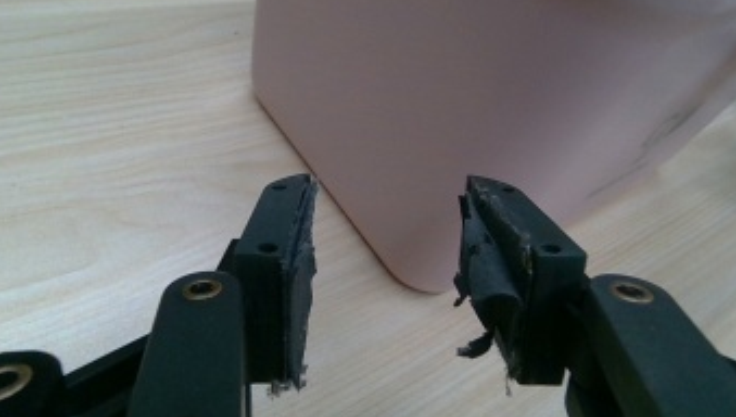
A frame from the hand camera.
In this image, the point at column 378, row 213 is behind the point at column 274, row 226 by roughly ten centimetres.
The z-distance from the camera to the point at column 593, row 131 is thirteen centimetres.
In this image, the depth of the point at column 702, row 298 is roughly twenty-three centimetres.
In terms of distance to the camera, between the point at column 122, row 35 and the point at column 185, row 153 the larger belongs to the point at column 122, row 35.
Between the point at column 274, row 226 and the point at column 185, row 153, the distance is thirteen centimetres.
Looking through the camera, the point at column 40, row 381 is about six centimetres away.
